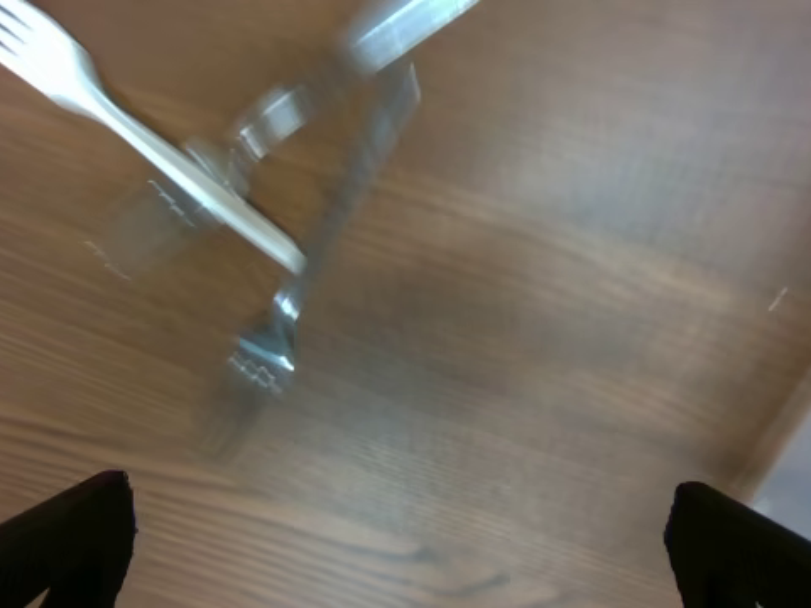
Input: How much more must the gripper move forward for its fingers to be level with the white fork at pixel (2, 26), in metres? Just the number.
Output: 0.178
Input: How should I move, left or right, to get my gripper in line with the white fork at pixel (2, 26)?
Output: left
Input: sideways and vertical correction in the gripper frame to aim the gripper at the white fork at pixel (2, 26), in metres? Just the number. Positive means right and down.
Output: -0.163, -0.077
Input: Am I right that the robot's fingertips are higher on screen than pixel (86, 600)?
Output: yes
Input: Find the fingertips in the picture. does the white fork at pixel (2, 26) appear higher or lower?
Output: higher
